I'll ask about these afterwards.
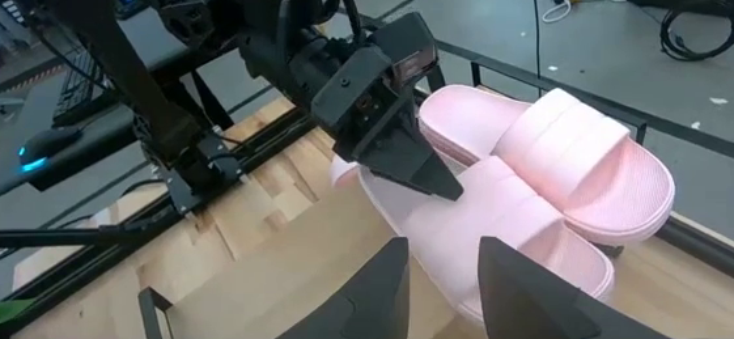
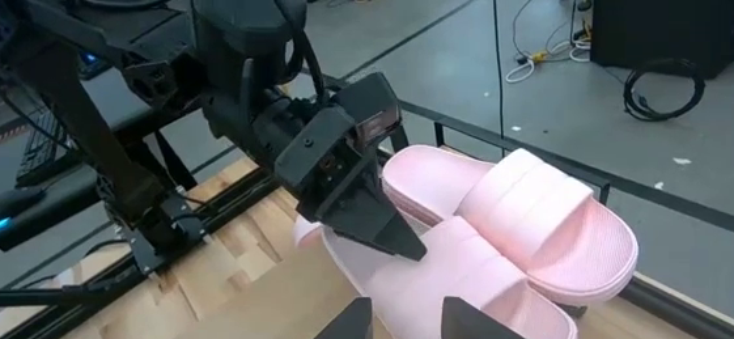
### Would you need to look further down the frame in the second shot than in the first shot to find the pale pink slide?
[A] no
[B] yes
[B]

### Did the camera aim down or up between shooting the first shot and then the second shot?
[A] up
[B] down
[A]

